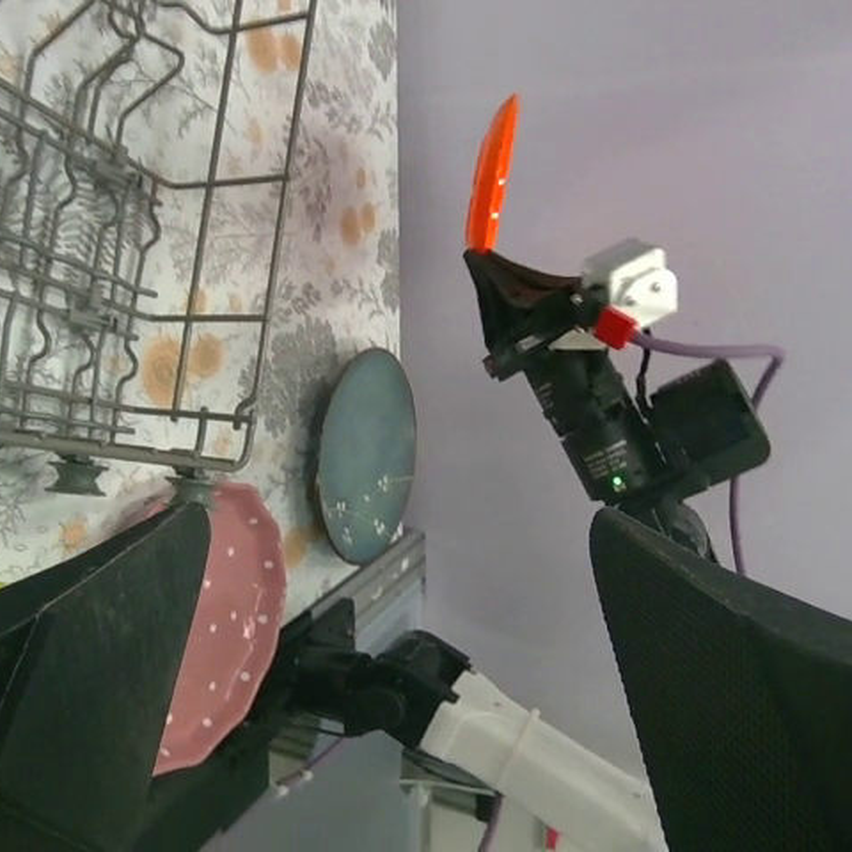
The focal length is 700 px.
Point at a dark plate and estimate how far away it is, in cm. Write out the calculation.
Location: (368, 433)
Edge pixels: (359, 564), (372, 349)
Size in pixels = √((372 - 359)² + (564 - 349)²) = 215 px
Real size ≈ 20.9 cm
Distance = focal length · real size / size in pixels = 700 · 20.9 / 215 = 68.0 cm
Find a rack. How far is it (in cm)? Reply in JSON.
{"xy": [13, 185], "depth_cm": 34.3}
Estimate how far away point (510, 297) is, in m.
0.475
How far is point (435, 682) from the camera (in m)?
0.538
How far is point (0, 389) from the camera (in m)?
0.340
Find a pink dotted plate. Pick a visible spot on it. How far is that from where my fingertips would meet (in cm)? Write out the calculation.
Where the fingertips would meet: at (393, 517), depth ≈ 14.9 cm
Pink dotted plate: at (233, 638), depth ≈ 52.5 cm
Forward = object depth - fingertip depth = 52.5 - 14.9 = 37.6 cm
Right of the fingertips ≈ -12.4 cm
Down from the fingertips ≈ 13.7 cm
Total distance = √(forward² + right² + down²) = √(37.6² + (-12.4)² + 13.7²) = 41.9 cm
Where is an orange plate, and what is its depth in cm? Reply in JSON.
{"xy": [490, 178], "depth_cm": 50.7}
